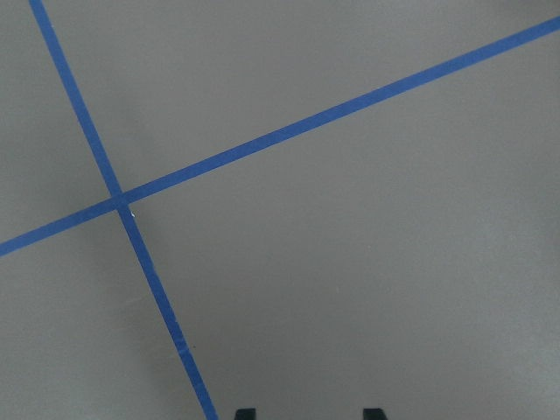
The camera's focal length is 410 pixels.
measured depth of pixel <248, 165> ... 34.7 centimetres
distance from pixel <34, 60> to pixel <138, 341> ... 24.6 centimetres
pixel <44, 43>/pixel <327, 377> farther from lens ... Pixel <327, 377>
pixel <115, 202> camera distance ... 33.9 centimetres
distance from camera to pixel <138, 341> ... 35.2 centimetres
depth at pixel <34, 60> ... 32.2 centimetres
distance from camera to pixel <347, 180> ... 35.7 centimetres
